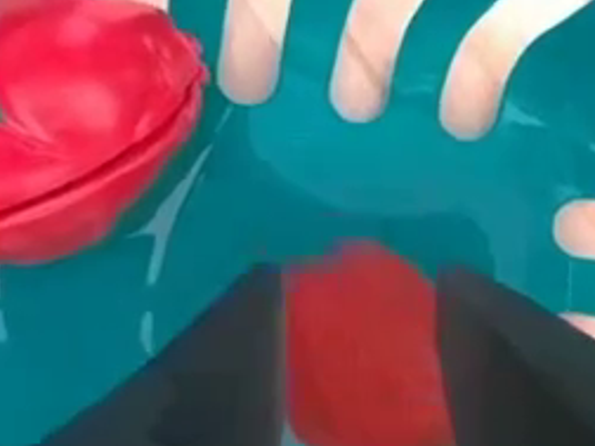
Give the depth of the spot at pixel (407,71) relative to the camera.
169 mm.

Which of these two is further from the camera: the spot at pixel (138,246), the spot at pixel (593,359)?
The spot at pixel (138,246).

camera to the spot at pixel (277,60) distance pls
169 mm.

